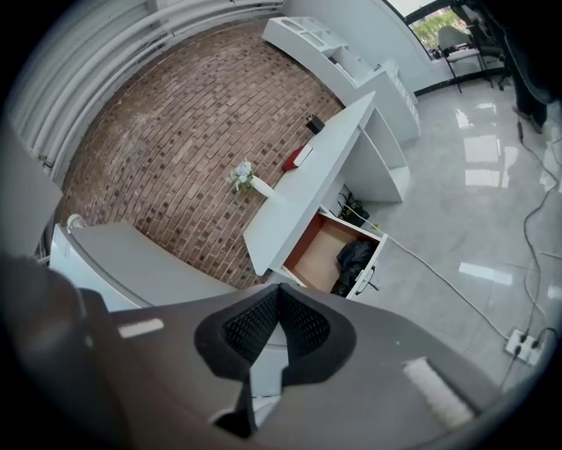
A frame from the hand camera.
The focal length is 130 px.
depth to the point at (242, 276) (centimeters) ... 101
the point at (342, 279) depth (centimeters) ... 39
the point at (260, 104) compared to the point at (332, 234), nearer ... point at (332, 234)
